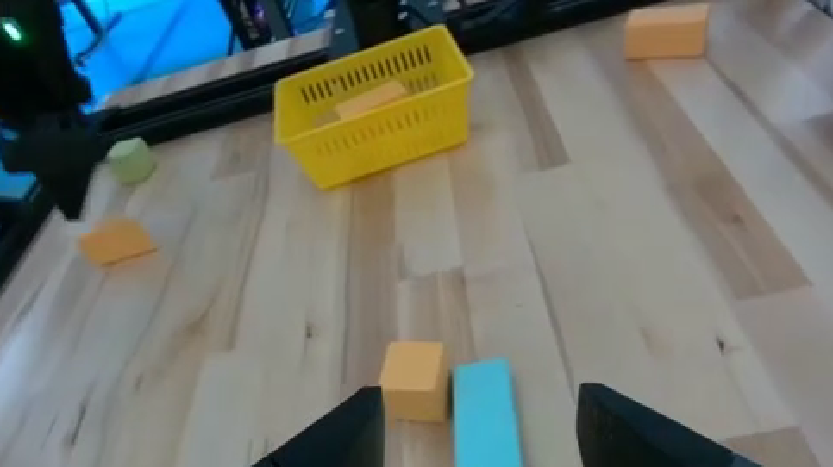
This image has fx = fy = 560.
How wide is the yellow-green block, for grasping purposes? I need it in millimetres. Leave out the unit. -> 43
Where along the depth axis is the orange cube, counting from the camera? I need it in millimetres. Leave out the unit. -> 271
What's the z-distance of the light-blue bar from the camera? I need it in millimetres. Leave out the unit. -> 262
